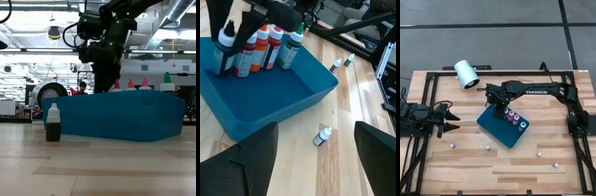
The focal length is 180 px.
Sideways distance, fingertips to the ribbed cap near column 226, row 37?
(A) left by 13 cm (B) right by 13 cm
(A)

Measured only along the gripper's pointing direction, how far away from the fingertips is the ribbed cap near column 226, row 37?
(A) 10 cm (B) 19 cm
(B)

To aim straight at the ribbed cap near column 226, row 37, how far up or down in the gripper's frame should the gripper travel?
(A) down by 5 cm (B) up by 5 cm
(B)

